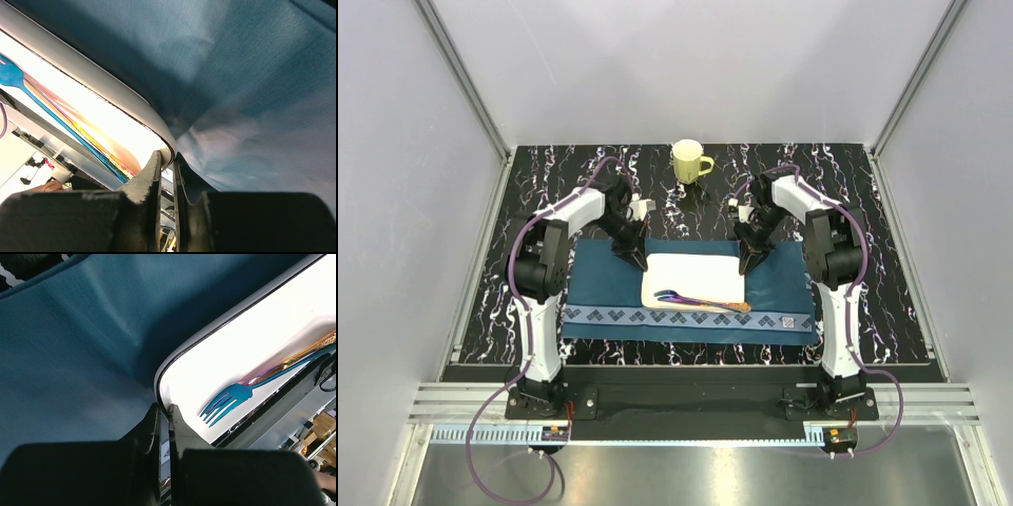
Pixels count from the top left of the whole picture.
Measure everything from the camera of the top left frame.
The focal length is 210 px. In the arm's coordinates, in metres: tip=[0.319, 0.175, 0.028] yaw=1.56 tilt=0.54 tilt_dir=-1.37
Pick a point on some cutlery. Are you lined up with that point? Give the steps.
Cutlery: at (52, 113)
Where the gripper would land: (182, 131)
Error right in the image ≈ -0.139 m
Error up in the image ≈ -0.033 m (measured parallel to the ground, though from here the point appears above the landing spot)
Image right, in the arm's axes = (cos(yaw), sin(yaw)) = (cos(1.56), sin(1.56)) = (0.011, 1.000)
Image up, in the arm's axes = (-sin(yaw), cos(yaw)) = (-1.000, 0.011)
Move = error right × image right + error up × image up = -0.139 × (0.011, 1.000) + (-0.033) × (-1.000, 0.011) = (0.031, -0.139) m
Target = tip + move = (0.319, 0.175) + (0.031, -0.139) = (0.350, 0.036) m
Distance to move = √(0.031² + (-0.139)²) = 0.142 m
Lined up (within 0.02 m)? 0.142 ≥ 0.02, so no
